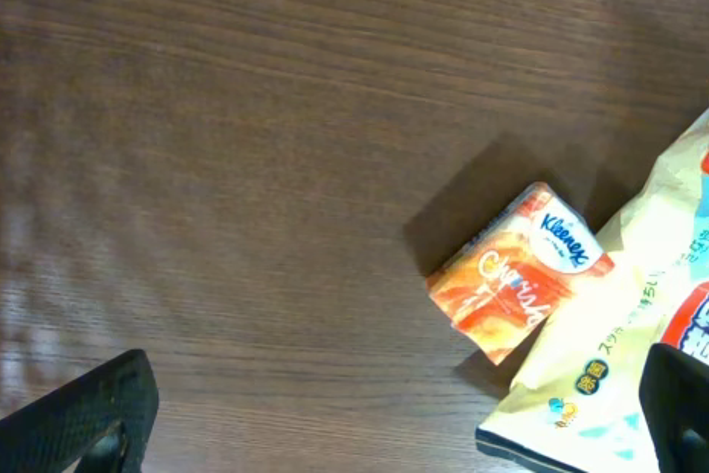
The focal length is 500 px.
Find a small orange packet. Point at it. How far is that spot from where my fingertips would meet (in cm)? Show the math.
Where the fingertips would meet: pixel (397, 374), depth ≈ 9.5 cm
Small orange packet: pixel (500, 284), depth ≈ 22.7 cm
Forward = object depth − fingertip depth = 22.7 − 9.5 = 13.2 cm
Right of the fingertips ≈ 4.6 cm
Down from the fingertips ≈ 0.6 cm
Total distance = √(forward² + right² + down²) = √(13.2² + 4.6² + 0.6²) = 14.0 cm
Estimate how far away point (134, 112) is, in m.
0.23
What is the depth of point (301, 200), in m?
0.25
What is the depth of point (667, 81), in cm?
24.4
